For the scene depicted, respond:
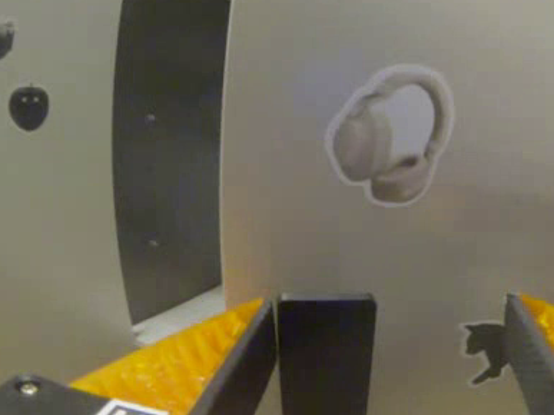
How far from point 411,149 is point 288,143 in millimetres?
46

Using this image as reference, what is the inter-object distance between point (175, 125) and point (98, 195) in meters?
0.140

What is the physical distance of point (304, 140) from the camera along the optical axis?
166mm

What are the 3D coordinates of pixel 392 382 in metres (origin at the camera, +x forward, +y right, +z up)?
(0.202, 0.049, -0.097)

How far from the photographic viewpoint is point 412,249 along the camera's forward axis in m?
0.179

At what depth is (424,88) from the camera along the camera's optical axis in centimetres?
15.8

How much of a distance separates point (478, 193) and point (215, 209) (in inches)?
19.26

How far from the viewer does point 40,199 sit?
1.282 ft

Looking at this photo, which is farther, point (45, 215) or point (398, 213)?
point (45, 215)

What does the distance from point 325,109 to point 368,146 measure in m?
0.023

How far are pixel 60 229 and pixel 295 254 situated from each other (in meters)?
0.322

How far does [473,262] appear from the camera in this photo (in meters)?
0.181

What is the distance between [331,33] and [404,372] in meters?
0.172

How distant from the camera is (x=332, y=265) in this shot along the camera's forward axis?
0.182m

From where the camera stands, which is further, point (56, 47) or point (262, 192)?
point (56, 47)

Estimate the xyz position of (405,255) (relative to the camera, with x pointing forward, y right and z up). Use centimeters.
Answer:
(18.0, 5.1, -2.3)

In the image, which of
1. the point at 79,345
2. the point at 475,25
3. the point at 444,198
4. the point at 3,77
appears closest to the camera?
the point at 475,25

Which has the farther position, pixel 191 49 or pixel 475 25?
pixel 191 49

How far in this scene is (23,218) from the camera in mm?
378

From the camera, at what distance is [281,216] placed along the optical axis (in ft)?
0.575

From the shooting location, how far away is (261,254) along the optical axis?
18.0cm

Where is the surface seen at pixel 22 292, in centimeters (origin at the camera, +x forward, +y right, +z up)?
(38.6, -24.6, -10.3)

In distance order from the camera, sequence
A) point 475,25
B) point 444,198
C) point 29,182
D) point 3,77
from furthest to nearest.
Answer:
point 29,182, point 3,77, point 444,198, point 475,25
